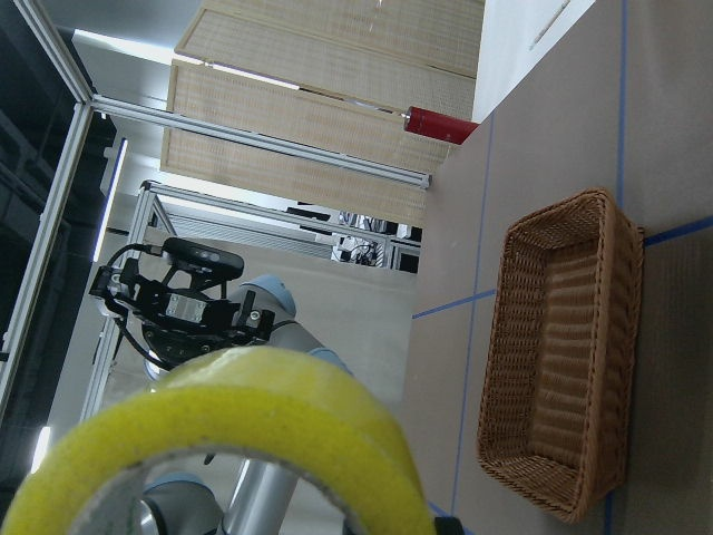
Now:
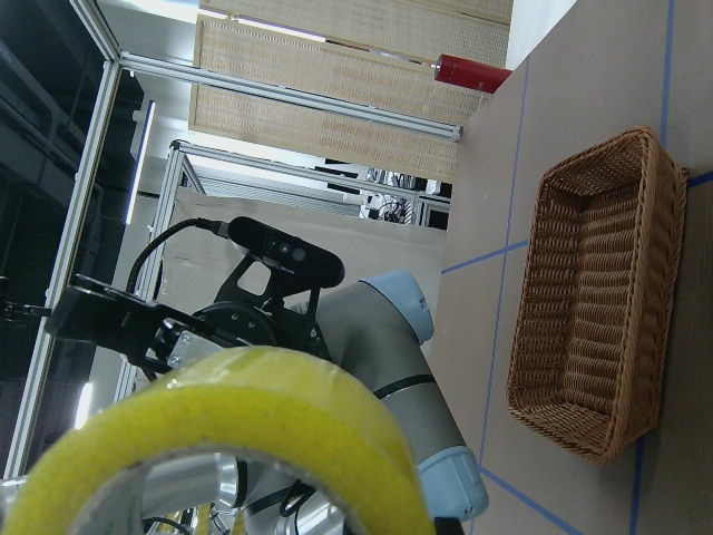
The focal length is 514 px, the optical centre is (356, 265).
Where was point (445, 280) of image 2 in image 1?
[415, 325]
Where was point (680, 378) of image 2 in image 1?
[643, 433]
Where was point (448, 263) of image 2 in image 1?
[419, 308]
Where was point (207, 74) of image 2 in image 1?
[180, 118]
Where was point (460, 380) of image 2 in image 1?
[431, 428]
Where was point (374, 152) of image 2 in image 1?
[346, 196]
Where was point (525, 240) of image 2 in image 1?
[492, 289]
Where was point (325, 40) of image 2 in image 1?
[299, 88]
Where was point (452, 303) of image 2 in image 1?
[423, 349]
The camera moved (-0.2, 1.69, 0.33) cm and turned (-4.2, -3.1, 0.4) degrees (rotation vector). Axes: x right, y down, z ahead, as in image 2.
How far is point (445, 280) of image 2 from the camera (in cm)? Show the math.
Same point in image 1: (415, 325)
Lens distortion: small
Without the rotation = (415, 325) rotated by (4.2, 3.1, -0.4) degrees = (443, 287)
Shift in y = 287 - 280 = 7 px, too small to triangulate
Estimated depth ~ 131.1 cm
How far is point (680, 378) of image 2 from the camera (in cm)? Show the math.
Same point in image 1: (643, 433)
Lens distortion: small
Without the rotation = (643, 433) rotated by (4.2, 3.1, -0.4) degrees = (675, 395)
Shift in y = 395 - 378 = 17 px
Pixels from centre = 395 - 265 = 130 px
Depth = (focal length * move down - pixels from centre * move ahead) / shift = (514 * 1.69 - 130 * 0.33) / 17 = (868.66 - 42.9) / 17 = 825.76 / 17 = 48.6 cm
